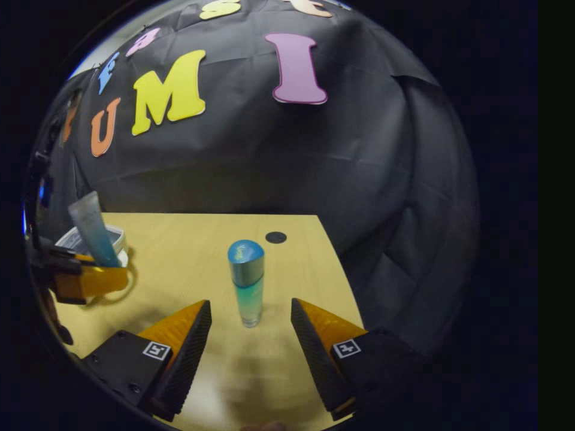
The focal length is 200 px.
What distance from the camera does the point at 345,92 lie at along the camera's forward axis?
45.6cm

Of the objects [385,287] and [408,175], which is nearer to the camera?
[408,175]

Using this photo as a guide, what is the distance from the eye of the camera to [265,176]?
562mm

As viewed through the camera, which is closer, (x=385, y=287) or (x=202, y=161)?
(x=202, y=161)

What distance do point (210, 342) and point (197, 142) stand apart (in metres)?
0.582

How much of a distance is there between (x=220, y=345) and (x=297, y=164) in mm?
538

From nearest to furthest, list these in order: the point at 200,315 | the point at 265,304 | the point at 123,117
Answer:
1. the point at 200,315
2. the point at 265,304
3. the point at 123,117

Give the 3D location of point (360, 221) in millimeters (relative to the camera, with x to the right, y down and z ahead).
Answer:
(275, 25, 666)

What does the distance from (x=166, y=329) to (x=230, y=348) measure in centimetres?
17.5

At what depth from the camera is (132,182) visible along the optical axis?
574mm

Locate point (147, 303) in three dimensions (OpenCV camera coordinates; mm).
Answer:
(-250, 188, 240)

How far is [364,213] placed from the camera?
0.651m

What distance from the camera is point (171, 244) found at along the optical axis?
16.82 inches

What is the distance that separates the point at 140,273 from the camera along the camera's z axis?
307 millimetres

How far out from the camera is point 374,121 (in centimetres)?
50.8

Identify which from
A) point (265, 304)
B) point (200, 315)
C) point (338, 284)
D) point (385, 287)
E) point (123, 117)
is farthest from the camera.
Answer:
point (385, 287)

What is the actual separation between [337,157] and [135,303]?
673mm

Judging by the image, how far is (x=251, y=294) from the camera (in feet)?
0.606

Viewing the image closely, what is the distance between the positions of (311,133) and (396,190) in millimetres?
396

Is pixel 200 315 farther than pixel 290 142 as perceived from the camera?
No

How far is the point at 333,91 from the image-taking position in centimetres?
44.8

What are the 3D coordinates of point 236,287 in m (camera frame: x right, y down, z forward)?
(-0.051, 0.086, 0.180)

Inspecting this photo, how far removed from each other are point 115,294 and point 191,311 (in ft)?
1.050
